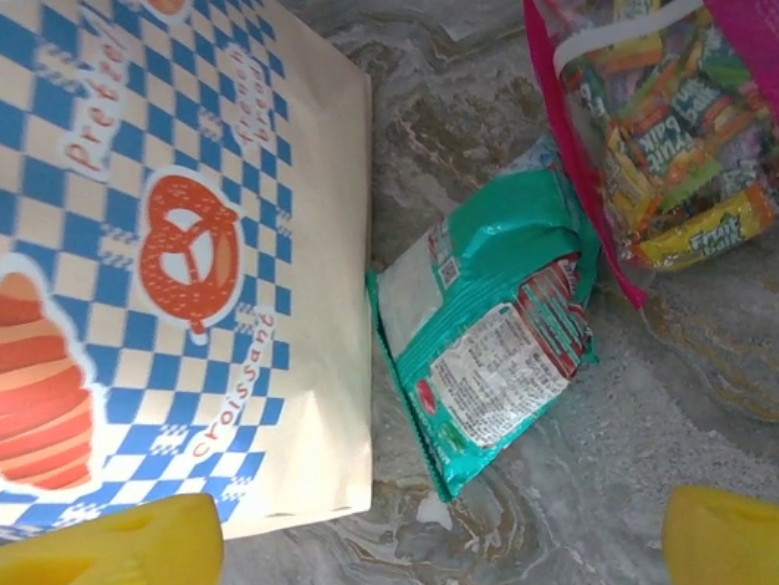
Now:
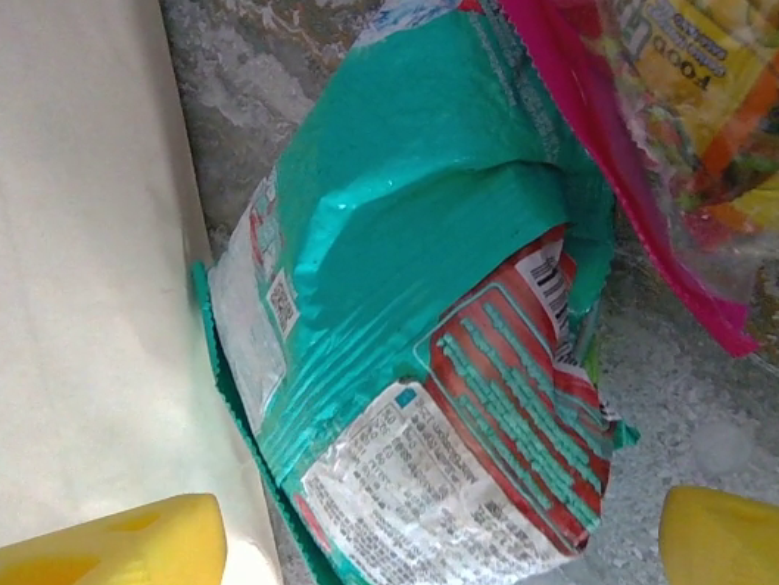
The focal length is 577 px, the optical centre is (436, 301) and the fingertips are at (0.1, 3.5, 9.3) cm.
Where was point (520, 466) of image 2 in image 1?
[550, 336]
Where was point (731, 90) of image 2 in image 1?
[641, 208]
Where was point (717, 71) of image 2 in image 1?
[638, 201]
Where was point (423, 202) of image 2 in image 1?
[522, 236]
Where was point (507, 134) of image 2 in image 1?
[560, 216]
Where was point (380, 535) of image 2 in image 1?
[473, 385]
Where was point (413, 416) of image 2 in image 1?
[505, 318]
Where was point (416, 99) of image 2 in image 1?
[526, 197]
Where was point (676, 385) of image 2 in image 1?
[620, 348]
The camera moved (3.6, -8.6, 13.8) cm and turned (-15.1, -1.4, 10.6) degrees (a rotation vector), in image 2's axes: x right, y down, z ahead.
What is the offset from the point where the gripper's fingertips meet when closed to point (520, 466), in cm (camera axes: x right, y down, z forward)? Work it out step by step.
Match in image 1: (550, 336)
Lens distortion: small
With the camera's turn undone = (550, 336) rotated by (15.1, 1.4, -10.6) degrees = (558, 159)
Disparity in y = 159 - 466 = -307 px
Pixels from centre = 159 - 301 = -142 px
Depth = (focal length * move down - pixels from centre * move ahead) / disparity = (577 * (-8.6) - (-142) * 13.8) / (-307) = (-4962.2 - (-1959.6)) / (-307) = -3002.6 / (-307) = 9.8 cm
Right of the camera = (x - centre x) * depth / focal length = (520 - 436) * 9.8 / 577 = 1.4 cm
Down from the camera = (y - centre y) * depth / focal length = (466 - 301) * 9.8 / 577 = 2.8 cm
From the fingertips = (right, down, depth) - fingertips = (1.4, 2.8, 9.8) - (0.1, 3.5, 9.3) = (1.3, -0.7, 0.5) cm
Between the fingers? maybe
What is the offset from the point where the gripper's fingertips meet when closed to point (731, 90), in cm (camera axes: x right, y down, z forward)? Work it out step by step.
Match in image 1: (641, 208)
Lens distortion: small
With the camera's turn undone = (641, 208) rotated by (15.1, 1.4, -10.6) degrees = (639, -3)
Disparity in y = -3 - 90 = -93 px
Pixels from centre = -3 - 301 = -304 px
Depth = (focal length * move down - pixels from centre * move ahead) / disparity = (577 * (-8.6) - (-304) * 13.8) / (-93) = (-4962.2 - (-4195.2)) / (-93) = -767 / (-93) = 8.2 cm
Right of the camera = (x - centre x) * depth / focal length = (731 - 436) * 8.2 / 577 = 4.2 cm
Down from the camera = (y - centre y) * depth / focal length = (90 - 301) * 8.2 / 577 = -3.0 cm
From the fingertips = (right, down, depth) - fingertips = (4.2, -3.0, 8.2) - (0.1, 3.5, 9.3) = (4.1, -6.5, -1.1) cm
Between the fingers? no
